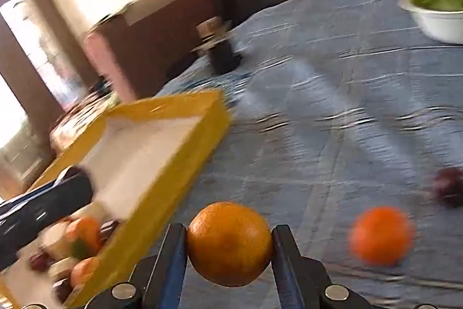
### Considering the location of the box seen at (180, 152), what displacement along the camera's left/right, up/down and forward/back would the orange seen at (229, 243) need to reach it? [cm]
4.6 left; 3.3 up; 19.6 forward

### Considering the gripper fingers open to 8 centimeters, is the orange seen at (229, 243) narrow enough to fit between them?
yes

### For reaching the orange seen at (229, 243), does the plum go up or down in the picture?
down

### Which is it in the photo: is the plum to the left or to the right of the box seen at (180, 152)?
right

